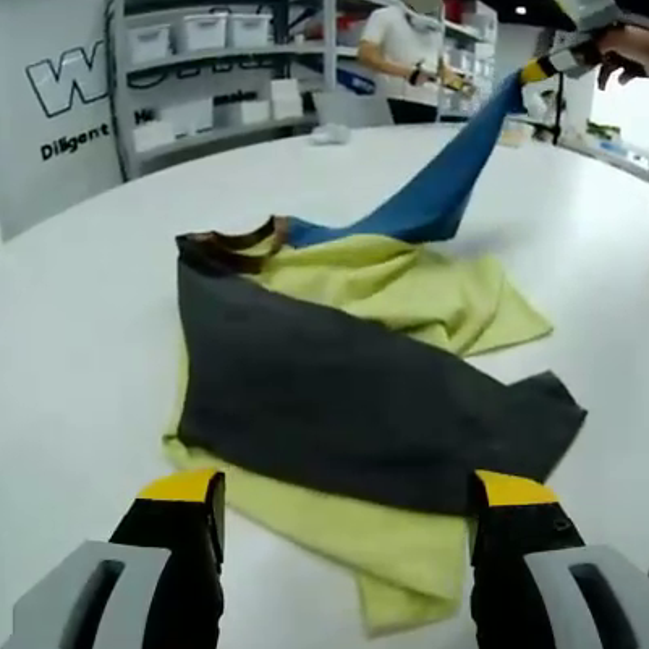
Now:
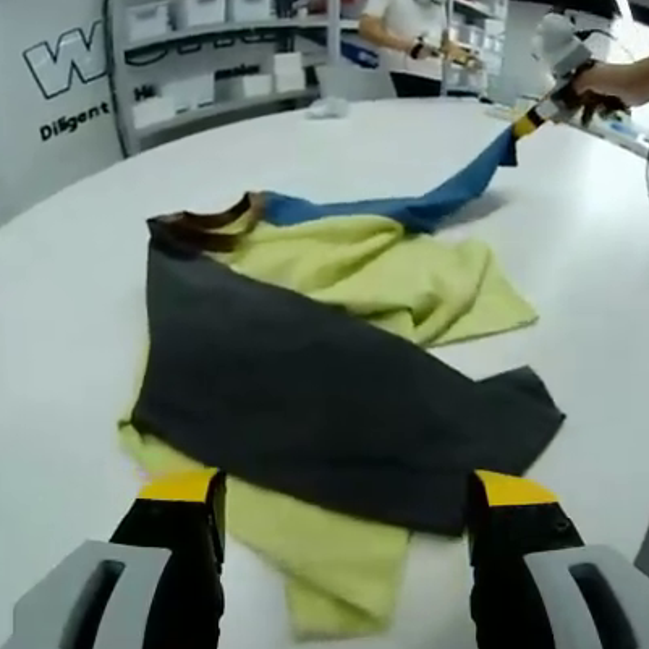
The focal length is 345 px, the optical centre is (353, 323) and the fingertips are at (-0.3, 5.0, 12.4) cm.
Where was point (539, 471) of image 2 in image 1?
[566, 465]
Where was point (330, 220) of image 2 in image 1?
[347, 242]
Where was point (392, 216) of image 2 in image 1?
[405, 237]
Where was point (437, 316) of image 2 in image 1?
[465, 329]
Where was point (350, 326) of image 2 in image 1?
[389, 339]
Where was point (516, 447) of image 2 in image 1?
[545, 441]
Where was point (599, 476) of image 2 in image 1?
[620, 466]
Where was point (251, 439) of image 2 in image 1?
[299, 447]
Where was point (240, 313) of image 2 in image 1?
[280, 328]
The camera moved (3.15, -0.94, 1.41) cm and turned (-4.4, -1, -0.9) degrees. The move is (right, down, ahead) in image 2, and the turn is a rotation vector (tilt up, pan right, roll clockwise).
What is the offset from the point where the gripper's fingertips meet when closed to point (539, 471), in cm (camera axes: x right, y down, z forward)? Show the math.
Match in image 1: (566, 465)
Lens distortion: too large to triangulate
Depth by eye ≈ 17.0 cm
Right of the camera ≈ 11.1 cm
Down from the camera ≈ 8.9 cm
Offset = (right, down, depth) - fingertips = (11.1, 8.9, 17.0) - (-0.3, 5.0, 12.4) = (11.4, 3.9, 4.6) cm
Would the fingertips close on that exact spot? no
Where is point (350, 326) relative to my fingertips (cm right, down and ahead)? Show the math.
Match in image 1: (389, 339)
Lens distortion: small
With the camera's turn undone = (389, 339) rotated by (4.4, 1, 0.9) degrees = (395, 313)
Shift in x = 395 - 350 = 45 px
Pixels from centre = 395 - 353 = 42 px
Depth = (focal length * move right - pixels from centre * move ahead) / shift = (345 * 3.15 - 42 * 1.41) / 45 = (1086.75 - 59.22) / 45 = 1027.53 / 45 = 22.8 cm
Right of the camera = (x - centre x) * depth / focal length = (350 - 353) * 22.8 / 345 = -0.2 cm
Down from the camera = (y - centre y) * depth / focal length = (326 - 323) * 22.8 / 345 = 0.2 cm
Offset = (right, down, depth) - fingertips = (-0.2, 0.2, 22.8) - (-0.3, 5.0, 12.4) = (0.1, -4.8, 10.4) cm
Would the fingertips close on that exact spot? no
